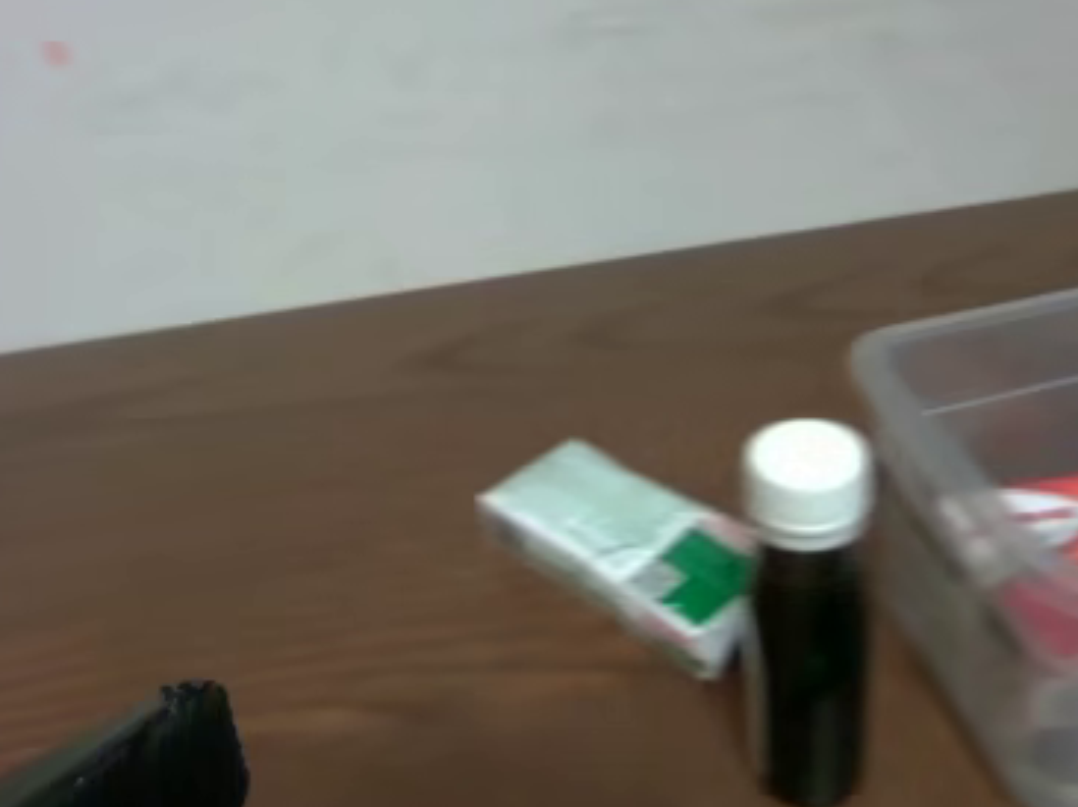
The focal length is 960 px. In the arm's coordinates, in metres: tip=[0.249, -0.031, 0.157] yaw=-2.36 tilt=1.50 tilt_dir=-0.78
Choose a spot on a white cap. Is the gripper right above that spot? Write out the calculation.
White cap: at (802, 457)
Spot straight below the gripper: below the picture
Error right in the picture ≈ 0.029 m
Error up in the picture ≈ 0.127 m
Picture right, in the arm's axes = (cos(yaw), sin(yaw)) = (cos(-2.36), sin(-2.36)) = (-0.710, -0.704)
Picture up, in the arm's axes = (-sin(yaw), cos(yaw)) = (0.704, -0.710)
Move = error right × picture right + error up × picture up = 0.029 × (-0.710, -0.704) + 0.127 × (0.704, -0.710) = (0.069, -0.111) m
Goal = tip + move = (0.249, -0.031) + (0.069, -0.111) = (0.318, -0.142) m
Length of the move = √(0.069² + (-0.111)²) = 0.131 m
Lined up (within 0.02 m)? 0.131 ≥ 0.02, so no
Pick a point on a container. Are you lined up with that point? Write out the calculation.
Container: at (1058, 384)
Spot straight below the gripper: below the picture
Error right in the picture ≈ 0.131 m
Error up in the picture ≈ 0.229 m
Picture right, in the arm's axes = (cos(yaw), sin(yaw)) = (cos(-2.36), sin(-2.36)) = (-0.710, -0.704)
Picture up, in the arm's axes = (-sin(yaw), cos(yaw)) = (0.704, -0.710)
Move = error right × picture right + error up × picture up = 0.131 × (-0.710, -0.704) + 0.229 × (0.704, -0.710) = (0.068, -0.255) m
Goal = tip + move = (0.249, -0.031) + (0.068, -0.255) = (0.317, -0.286) m
Length of the move = √(0.068² + (-0.255)²) = 0.264 m
Lined up (within 0.02 m)? 0.264 ≥ 0.02, so no
